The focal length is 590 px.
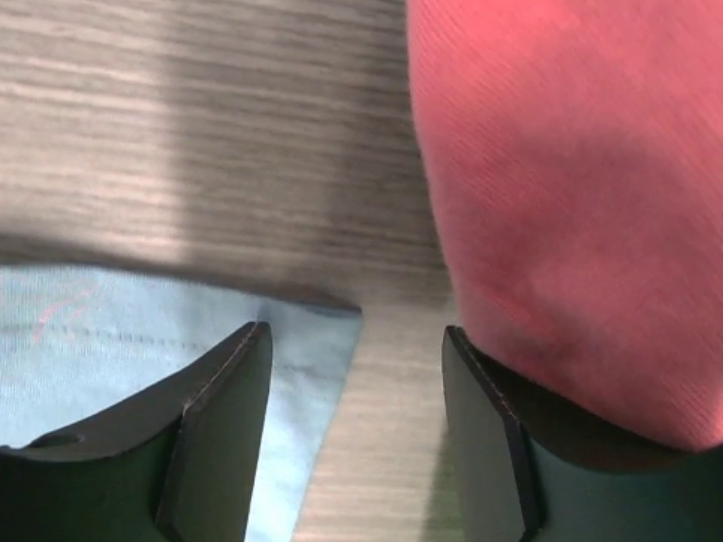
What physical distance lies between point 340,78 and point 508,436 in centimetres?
9.1

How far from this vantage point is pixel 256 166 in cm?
14.2

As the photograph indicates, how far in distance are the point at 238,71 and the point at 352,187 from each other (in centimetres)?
3.8

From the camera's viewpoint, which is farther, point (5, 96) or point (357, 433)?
point (357, 433)

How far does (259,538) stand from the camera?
0.602 feet

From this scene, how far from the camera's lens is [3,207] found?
13.8cm

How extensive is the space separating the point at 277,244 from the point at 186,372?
5.2cm

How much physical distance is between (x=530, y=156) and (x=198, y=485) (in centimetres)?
6.4

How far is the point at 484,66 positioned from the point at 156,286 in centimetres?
11.1

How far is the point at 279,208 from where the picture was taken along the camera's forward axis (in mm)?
147

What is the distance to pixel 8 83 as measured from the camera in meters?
0.13

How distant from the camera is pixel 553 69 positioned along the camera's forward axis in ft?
0.21

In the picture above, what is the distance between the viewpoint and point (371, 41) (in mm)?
134

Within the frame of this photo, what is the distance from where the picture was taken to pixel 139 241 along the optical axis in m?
0.14

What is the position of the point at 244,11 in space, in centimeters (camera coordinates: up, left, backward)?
(5.8, 2.6, -12.9)

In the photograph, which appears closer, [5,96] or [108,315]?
[5,96]

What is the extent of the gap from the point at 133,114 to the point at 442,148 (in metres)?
0.09

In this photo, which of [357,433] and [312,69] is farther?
[357,433]

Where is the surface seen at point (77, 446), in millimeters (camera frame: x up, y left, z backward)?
(-20, 33, -68)

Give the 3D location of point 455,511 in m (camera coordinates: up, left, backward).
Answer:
(-0.079, -0.031, -0.192)

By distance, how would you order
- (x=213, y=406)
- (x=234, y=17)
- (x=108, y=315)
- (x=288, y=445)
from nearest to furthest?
(x=213, y=406)
(x=234, y=17)
(x=108, y=315)
(x=288, y=445)

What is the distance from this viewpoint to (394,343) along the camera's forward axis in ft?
0.54

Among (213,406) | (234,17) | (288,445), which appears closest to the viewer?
(213,406)
